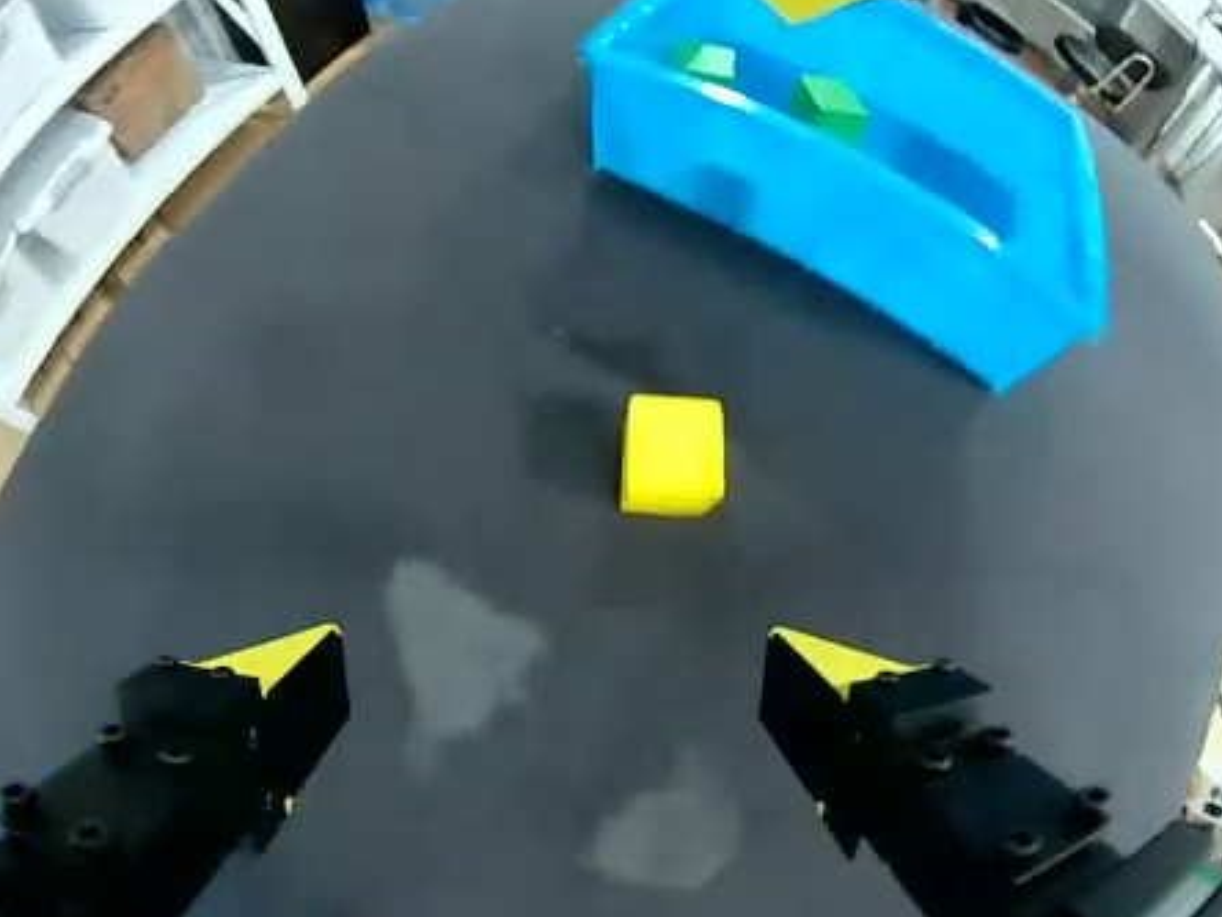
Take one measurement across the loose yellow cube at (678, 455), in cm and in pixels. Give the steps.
Physical size: about 3.2 cm
Edge pixels: (623, 455), (725, 455)
Size in pixels = 725 - 623 = 102 px
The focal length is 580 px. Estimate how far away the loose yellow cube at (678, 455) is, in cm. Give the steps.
Depth = focal length * physical size / size in pixels = 580 * 3.2 / 102 = 18.2 cm
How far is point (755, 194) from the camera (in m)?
0.21
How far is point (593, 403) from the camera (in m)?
0.22
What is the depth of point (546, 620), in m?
0.19
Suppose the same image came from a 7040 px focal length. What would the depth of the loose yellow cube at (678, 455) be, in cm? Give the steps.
Depth = focal length * physical size / size in pixels = 7040 * 3.2 / 102 = 220.9 cm
